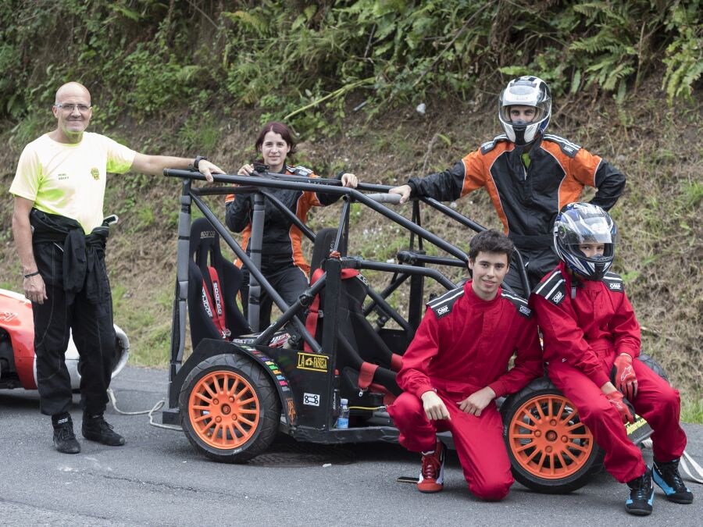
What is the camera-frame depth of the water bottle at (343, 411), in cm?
559.8
